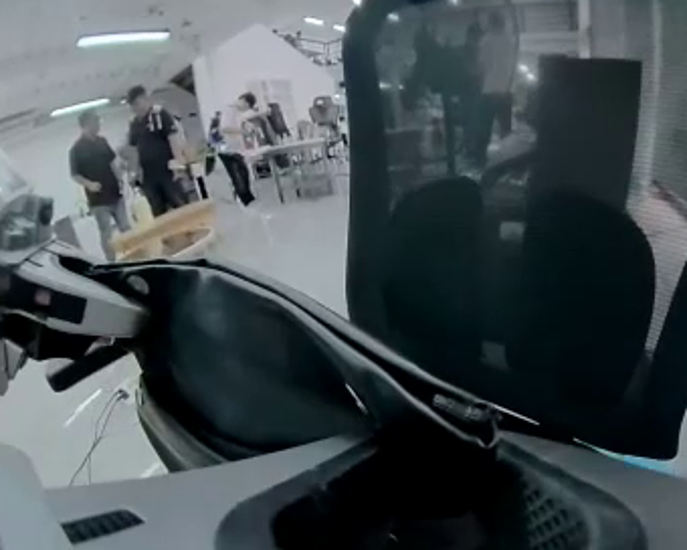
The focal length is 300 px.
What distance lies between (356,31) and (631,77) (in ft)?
1.160

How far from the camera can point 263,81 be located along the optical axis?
485.0 cm

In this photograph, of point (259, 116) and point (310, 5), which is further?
point (259, 116)

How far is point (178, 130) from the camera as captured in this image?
3.209 meters

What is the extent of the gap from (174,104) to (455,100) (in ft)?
25.009

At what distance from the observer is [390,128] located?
361 mm

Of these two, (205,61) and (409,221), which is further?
(205,61)

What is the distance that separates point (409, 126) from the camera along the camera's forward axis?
0.342 meters

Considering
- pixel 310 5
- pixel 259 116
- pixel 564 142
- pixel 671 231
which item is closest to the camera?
pixel 671 231

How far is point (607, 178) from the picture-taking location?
19.5 centimetres

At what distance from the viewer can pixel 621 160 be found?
0.183 meters

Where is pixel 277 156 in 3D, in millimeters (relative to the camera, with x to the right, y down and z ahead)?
(-1078, -1827, 4795)

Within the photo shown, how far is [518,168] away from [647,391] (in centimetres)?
26.2

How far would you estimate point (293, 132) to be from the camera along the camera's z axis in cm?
485.4

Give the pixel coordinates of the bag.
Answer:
(217, 346)

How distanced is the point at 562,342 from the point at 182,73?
7567 millimetres

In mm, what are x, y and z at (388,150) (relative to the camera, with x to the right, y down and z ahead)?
(52, -156, 369)

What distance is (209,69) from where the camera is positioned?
508.2cm
